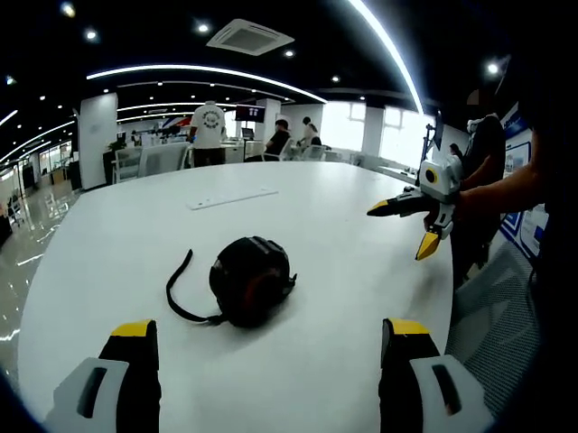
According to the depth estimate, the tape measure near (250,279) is 15.8 centimeters from the camera.
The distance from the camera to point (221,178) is 72.8 centimeters.
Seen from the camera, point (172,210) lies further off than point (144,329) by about 34.9 centimeters.
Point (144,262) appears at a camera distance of 24.6 centimeters.
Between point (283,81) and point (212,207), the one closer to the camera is point (212,207).
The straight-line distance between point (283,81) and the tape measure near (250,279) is 576.8 centimeters.
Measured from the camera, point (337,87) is 439.2 centimeters away.
